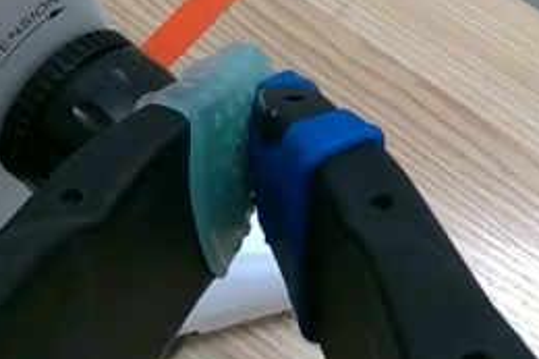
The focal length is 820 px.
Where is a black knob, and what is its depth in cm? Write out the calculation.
Location: (92, 84)
Edges: (0, 155), (138, 48)
Size in pixels = sqrt((138 - 0)^2 + (155 - 48)^2) = 175 px
True size: about 5.1 cm
Depth = focal length * true size / size in pixels = 820 * 5.1 / 175 = 23.9 cm
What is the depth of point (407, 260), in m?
0.08
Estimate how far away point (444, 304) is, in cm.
7.4
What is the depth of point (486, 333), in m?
0.07
